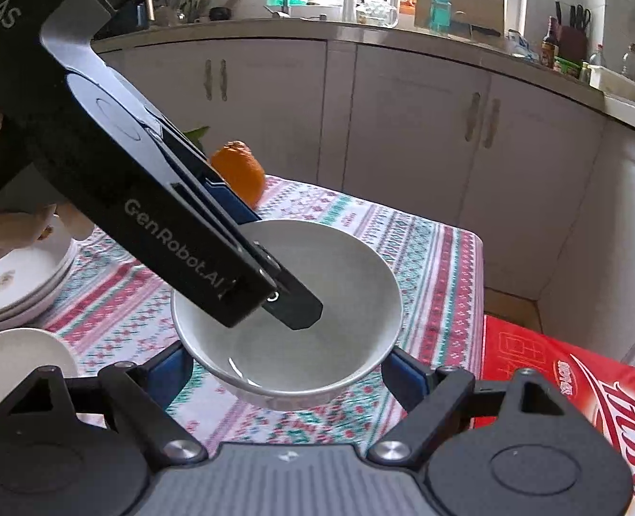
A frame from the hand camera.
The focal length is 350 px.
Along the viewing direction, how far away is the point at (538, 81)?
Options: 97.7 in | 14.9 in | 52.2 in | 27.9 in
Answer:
27.9 in
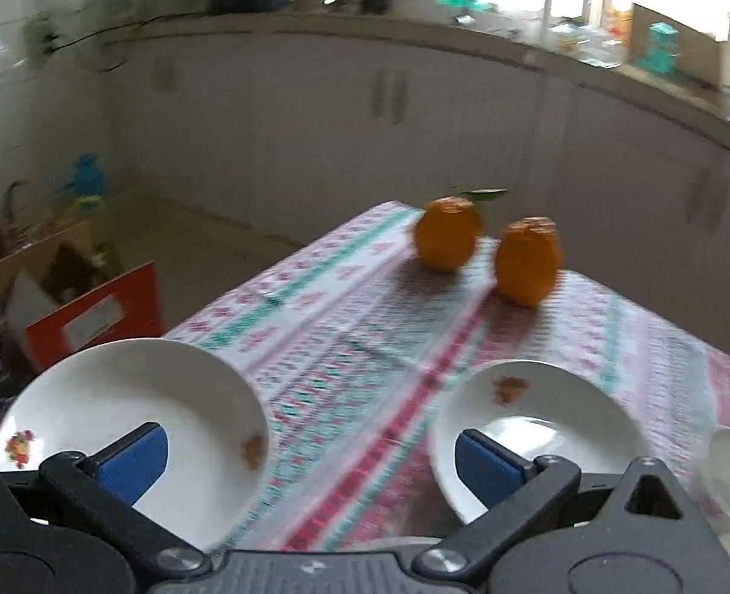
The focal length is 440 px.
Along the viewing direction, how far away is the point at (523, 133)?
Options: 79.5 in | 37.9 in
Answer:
37.9 in
